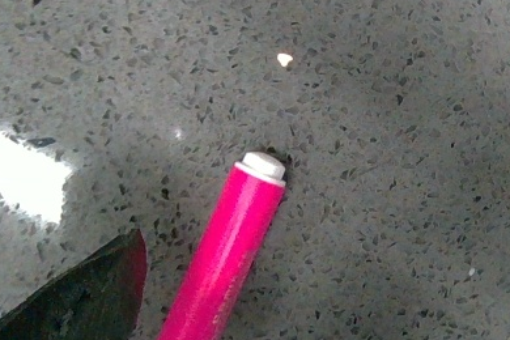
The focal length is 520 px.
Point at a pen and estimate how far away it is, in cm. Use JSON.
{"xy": [207, 313], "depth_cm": 13.1}
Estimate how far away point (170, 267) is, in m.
0.136
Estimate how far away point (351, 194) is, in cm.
14.8
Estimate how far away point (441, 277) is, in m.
0.156
